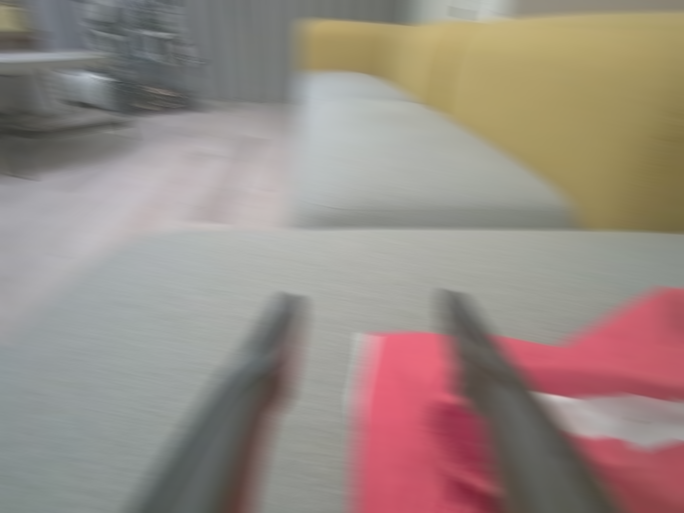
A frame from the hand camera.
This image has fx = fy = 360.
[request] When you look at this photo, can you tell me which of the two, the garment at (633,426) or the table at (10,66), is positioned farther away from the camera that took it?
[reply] table
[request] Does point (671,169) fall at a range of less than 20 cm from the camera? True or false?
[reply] false
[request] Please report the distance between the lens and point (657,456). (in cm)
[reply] 18.7
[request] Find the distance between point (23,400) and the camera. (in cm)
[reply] 25.1
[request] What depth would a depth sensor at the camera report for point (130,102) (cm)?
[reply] 285.7
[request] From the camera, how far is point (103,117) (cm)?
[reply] 278.8
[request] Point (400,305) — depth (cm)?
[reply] 31.9
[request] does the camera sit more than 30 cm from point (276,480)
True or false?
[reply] false
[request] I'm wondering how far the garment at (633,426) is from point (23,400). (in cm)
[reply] 40.1
